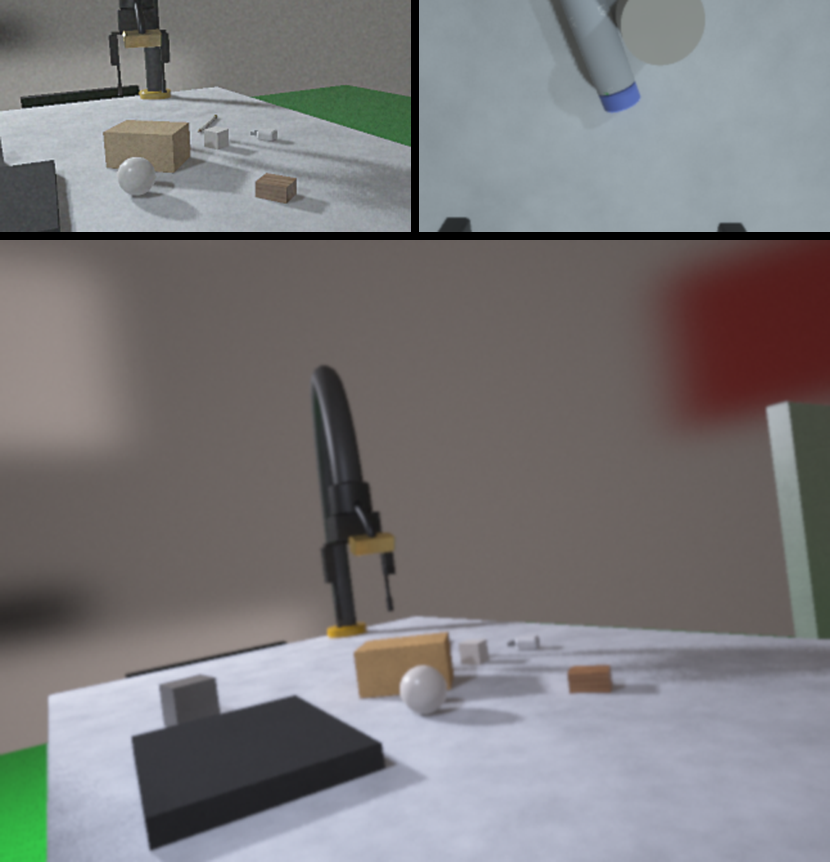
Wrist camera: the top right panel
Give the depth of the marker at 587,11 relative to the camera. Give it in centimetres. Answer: 15.0 cm
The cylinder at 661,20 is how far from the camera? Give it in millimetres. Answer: 133 mm
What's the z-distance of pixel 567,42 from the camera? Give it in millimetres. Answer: 172 mm
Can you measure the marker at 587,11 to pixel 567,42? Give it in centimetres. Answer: 2.6 cm
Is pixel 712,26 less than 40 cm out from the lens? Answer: yep
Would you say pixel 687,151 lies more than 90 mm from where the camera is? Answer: yep
